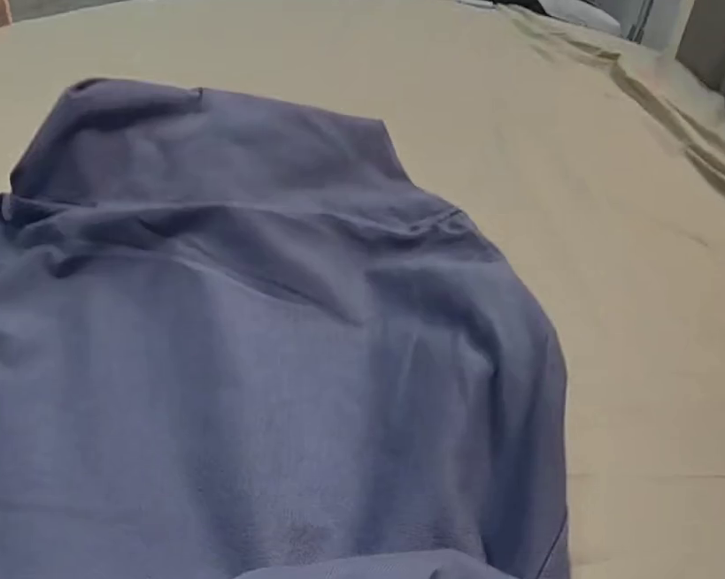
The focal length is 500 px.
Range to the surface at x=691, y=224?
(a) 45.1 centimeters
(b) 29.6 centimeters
b
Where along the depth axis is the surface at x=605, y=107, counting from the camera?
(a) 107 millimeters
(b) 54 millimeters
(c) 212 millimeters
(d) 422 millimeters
d
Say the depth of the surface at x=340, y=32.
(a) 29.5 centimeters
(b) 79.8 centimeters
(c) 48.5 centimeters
c
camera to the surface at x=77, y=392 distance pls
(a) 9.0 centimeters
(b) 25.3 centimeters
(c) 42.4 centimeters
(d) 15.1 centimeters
d
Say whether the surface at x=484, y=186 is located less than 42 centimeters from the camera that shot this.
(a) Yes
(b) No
a
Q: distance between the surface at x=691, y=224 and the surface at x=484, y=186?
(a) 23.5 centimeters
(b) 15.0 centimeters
b
